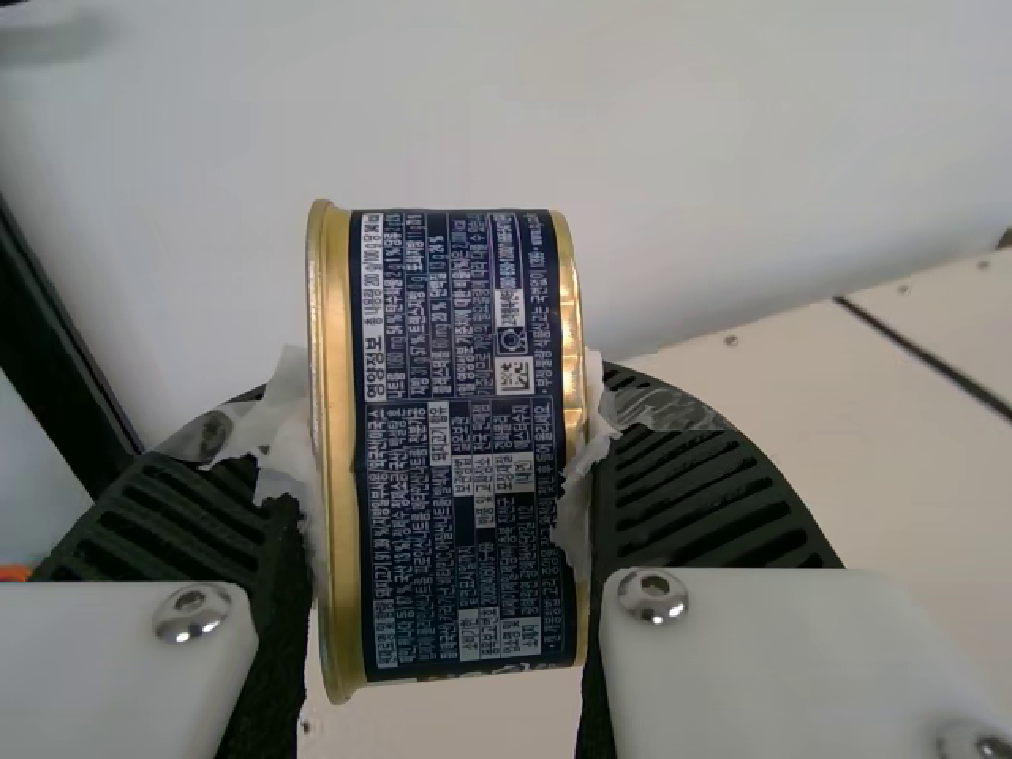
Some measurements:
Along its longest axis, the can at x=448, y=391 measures eight centimetres.
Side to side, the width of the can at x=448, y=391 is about four centimetres.
